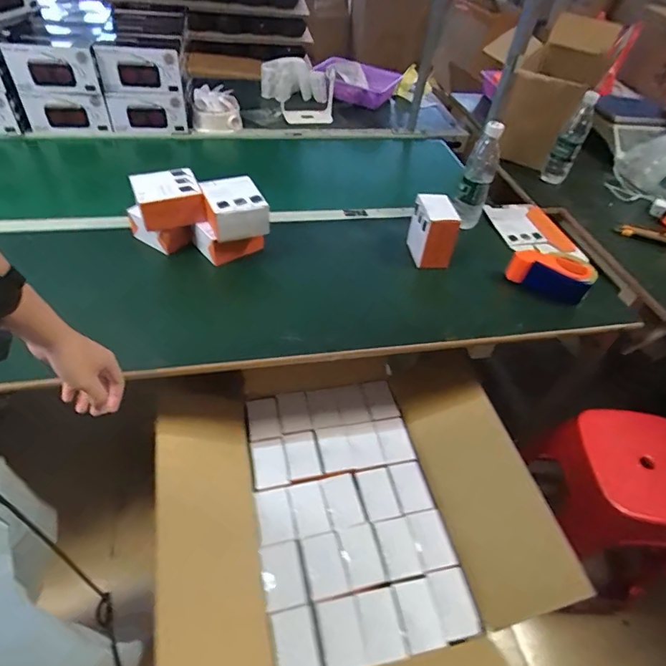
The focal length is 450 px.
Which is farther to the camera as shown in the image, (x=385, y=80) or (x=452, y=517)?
(x=385, y=80)

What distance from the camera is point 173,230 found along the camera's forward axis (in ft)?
2.783

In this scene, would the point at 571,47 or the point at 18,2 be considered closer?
the point at 18,2

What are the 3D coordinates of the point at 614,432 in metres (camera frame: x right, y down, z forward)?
(0.640, 0.227, 1.020)

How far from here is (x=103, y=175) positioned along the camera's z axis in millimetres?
1214

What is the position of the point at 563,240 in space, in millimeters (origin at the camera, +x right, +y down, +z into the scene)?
(512, -205, 996)

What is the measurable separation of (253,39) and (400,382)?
1.497m

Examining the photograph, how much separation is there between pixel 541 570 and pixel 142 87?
1312mm

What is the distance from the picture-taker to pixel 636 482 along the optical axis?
94.9 cm

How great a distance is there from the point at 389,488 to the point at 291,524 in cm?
19.3

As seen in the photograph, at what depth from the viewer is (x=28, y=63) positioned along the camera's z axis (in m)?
1.026

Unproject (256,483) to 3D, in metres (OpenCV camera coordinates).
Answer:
(-0.141, 0.275, 0.822)

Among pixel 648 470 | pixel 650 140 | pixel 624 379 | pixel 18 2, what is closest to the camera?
pixel 648 470

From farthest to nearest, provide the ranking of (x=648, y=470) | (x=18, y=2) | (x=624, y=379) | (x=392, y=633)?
(x=624, y=379), (x=18, y=2), (x=648, y=470), (x=392, y=633)

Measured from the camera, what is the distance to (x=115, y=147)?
1.190 m

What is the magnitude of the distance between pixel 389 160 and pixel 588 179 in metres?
0.571

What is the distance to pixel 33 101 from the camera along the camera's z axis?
1.069m

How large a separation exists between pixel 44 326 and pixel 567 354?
4.793 ft

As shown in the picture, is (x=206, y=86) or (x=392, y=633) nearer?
(x=392, y=633)

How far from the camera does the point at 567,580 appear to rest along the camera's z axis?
67.3cm

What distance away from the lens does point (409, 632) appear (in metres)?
0.686

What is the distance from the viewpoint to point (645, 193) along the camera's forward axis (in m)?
1.178

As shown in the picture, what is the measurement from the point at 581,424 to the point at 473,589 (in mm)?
530
